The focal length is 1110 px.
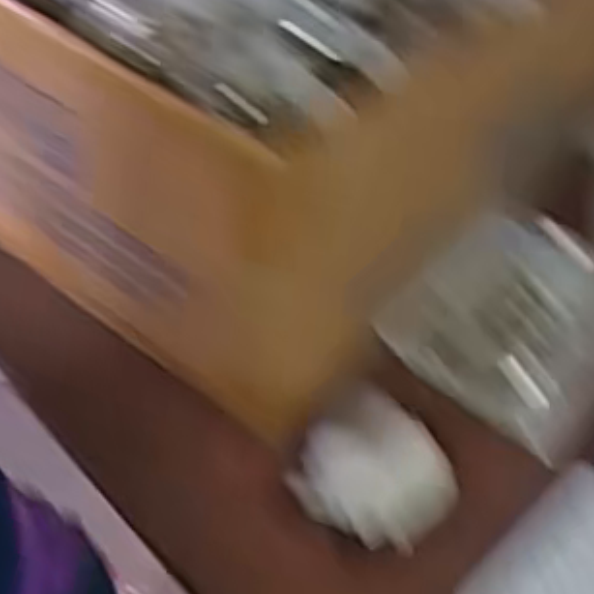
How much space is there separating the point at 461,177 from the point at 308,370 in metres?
0.13

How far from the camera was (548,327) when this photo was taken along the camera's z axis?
563 mm

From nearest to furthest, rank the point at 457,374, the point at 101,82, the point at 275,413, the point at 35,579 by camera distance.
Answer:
1. the point at 35,579
2. the point at 101,82
3. the point at 275,413
4. the point at 457,374

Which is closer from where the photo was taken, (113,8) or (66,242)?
(113,8)

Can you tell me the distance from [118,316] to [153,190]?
4.16 inches

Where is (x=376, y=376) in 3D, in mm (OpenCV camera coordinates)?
(37, 38, 526)

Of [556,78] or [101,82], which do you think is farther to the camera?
[556,78]

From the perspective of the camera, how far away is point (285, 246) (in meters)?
0.41

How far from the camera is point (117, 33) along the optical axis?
424mm

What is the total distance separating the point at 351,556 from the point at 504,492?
74 millimetres

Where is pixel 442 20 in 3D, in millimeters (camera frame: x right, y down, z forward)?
(60, -114, 459)

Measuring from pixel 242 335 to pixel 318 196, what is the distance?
0.10 m

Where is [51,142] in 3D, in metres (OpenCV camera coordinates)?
(-0.103, -0.065, 0.468)

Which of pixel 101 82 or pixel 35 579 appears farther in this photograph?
pixel 101 82

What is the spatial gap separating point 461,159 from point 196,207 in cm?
14.0

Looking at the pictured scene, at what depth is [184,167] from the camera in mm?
416

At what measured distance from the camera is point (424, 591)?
0.45 metres

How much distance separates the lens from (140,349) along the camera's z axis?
0.54m

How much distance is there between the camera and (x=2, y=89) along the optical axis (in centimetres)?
47.2

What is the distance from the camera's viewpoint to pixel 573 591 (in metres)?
0.45

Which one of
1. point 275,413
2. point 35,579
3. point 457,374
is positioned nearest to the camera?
point 35,579

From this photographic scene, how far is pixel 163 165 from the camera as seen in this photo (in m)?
0.42

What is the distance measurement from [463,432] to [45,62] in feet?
0.80
